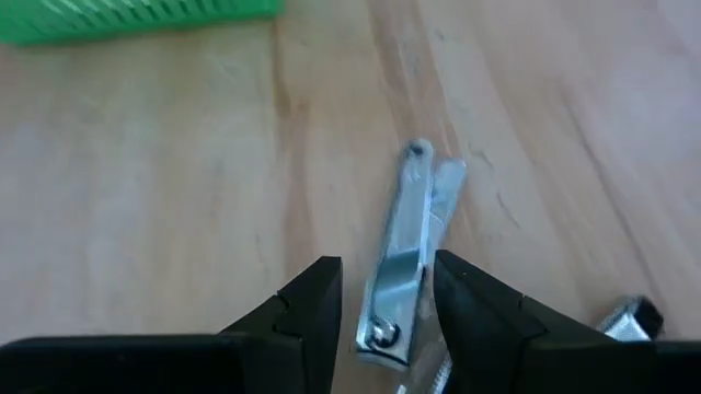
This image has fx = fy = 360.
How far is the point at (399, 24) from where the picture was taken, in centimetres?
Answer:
Roughly 18 centimetres
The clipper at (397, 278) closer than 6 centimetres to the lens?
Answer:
No
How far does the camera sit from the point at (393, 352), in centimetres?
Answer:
Roughly 10 centimetres
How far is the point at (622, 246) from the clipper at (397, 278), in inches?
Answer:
Roughly 3 inches
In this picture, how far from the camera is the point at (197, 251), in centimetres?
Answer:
Roughly 13 centimetres
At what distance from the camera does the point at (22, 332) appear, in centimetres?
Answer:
Roughly 11 centimetres
